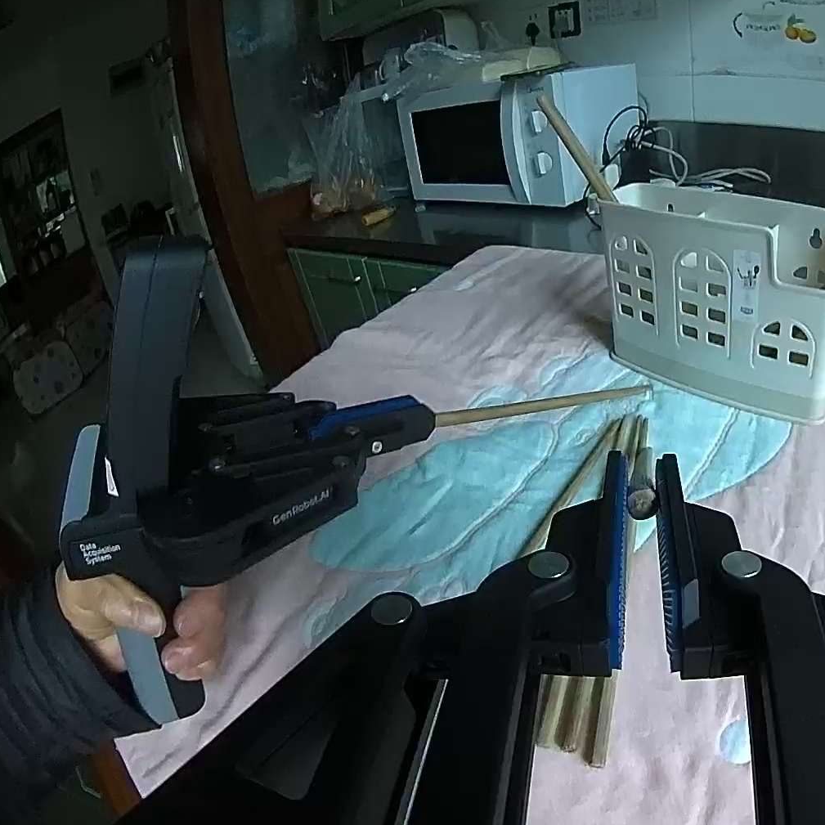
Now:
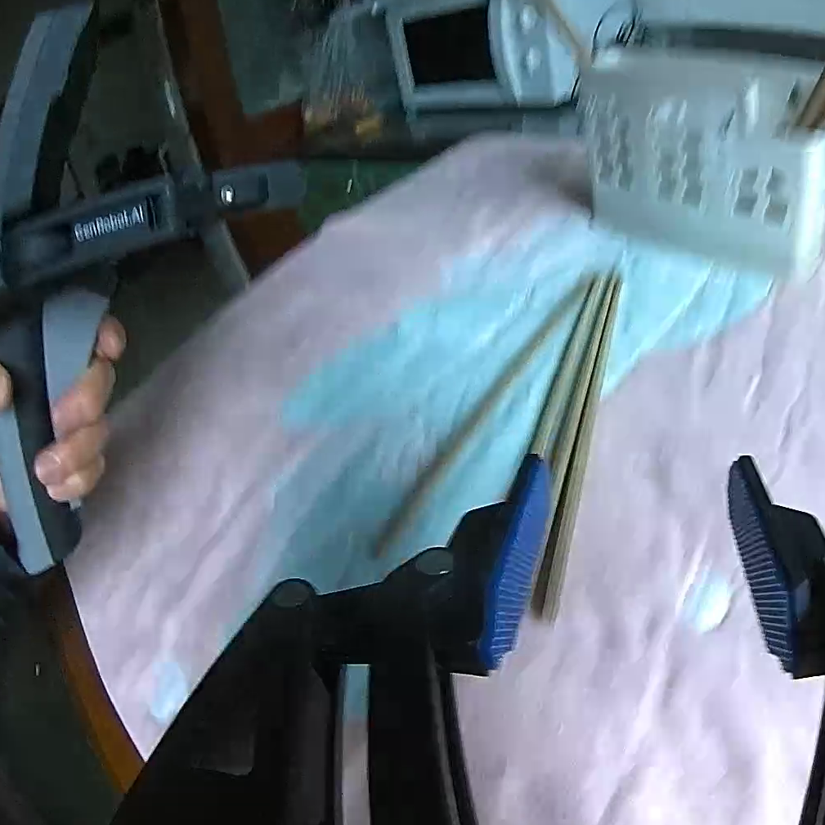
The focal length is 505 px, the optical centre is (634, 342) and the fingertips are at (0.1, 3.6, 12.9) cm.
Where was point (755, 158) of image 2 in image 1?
[779, 309]
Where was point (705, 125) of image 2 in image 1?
[730, 275]
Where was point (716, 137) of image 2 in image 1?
[741, 287]
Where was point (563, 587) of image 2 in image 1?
[608, 738]
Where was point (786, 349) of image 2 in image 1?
[808, 495]
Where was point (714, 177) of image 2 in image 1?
[738, 325]
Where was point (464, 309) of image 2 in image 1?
[492, 451]
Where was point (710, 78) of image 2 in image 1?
[735, 229]
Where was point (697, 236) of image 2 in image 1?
[719, 378]
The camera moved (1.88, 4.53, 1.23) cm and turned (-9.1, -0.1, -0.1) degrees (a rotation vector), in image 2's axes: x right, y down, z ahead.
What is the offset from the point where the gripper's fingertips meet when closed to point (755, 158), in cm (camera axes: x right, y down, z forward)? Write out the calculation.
Match in image 1: (779, 309)
Lens distortion: too large to triangulate
Estimated depth ≈ 30.2 cm
Right of the camera ≈ 7.8 cm
Down from the camera ≈ -11.8 cm
Offset = (right, down, depth) - fingertips = (7.8, -11.8, 30.2) - (0.1, 3.6, 12.9) = (7.7, -15.4, 17.3) cm
Between the fingers? no
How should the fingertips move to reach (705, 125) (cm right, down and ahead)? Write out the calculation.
Match in image 1: (730, 275)
Lens distortion: too large to triangulate
Estimated depth ≈ 30.5 cm
Right of the camera ≈ 4.6 cm
Down from the camera ≈ -14.1 cm
Offset = (right, down, depth) - fingertips = (4.6, -14.1, 30.5) - (0.1, 3.6, 12.9) = (4.5, -17.7, 17.6) cm
Between the fingers? no
